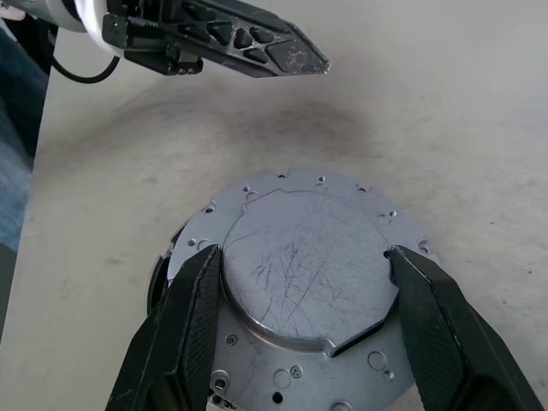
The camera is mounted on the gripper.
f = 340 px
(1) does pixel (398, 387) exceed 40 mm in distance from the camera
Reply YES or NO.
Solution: YES
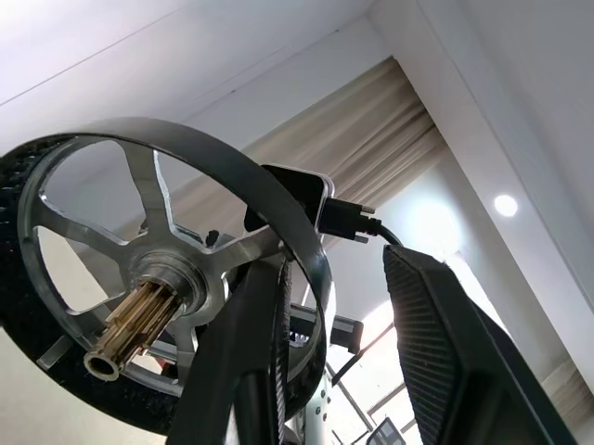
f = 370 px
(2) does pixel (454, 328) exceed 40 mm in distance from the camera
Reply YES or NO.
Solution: YES
